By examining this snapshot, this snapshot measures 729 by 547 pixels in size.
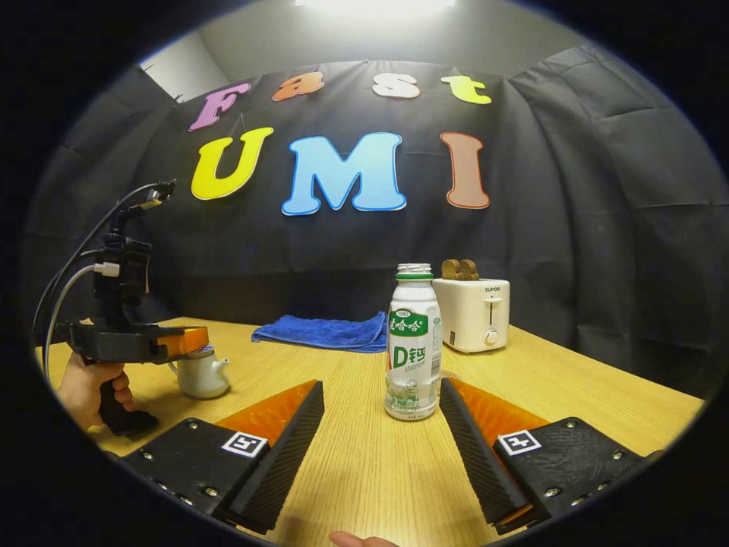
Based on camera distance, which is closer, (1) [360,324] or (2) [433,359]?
(2) [433,359]

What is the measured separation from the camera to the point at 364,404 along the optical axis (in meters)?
0.257

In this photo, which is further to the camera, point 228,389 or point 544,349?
point 544,349

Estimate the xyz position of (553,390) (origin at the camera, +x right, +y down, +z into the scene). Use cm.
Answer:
(25.1, 17.8, 21.5)

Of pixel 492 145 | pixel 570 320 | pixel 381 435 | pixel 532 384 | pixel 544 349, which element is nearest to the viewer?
pixel 381 435

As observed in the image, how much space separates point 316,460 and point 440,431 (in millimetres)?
129

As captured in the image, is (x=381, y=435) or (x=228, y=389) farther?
(x=228, y=389)

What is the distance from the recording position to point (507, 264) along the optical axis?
59.5 cm

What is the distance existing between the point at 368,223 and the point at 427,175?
215 millimetres

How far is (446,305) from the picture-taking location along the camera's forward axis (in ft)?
1.450

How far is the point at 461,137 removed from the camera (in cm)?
57.9

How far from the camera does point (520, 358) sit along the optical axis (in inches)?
13.36

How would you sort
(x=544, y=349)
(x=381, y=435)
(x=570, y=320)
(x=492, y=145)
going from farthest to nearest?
(x=492, y=145)
(x=570, y=320)
(x=544, y=349)
(x=381, y=435)

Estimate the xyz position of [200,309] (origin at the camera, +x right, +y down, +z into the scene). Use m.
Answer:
(-0.516, 0.123, 0.629)

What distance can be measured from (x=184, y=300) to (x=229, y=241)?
0.963 feet

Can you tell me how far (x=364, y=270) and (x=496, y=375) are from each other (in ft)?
1.297

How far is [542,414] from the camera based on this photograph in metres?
0.171

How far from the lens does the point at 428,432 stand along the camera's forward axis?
192 millimetres

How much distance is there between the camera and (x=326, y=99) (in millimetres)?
597

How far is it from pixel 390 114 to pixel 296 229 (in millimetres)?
482

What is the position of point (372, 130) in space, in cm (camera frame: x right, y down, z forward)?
(1.5, -46.1, 57.9)

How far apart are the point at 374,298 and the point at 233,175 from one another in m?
0.576

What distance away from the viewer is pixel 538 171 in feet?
1.750
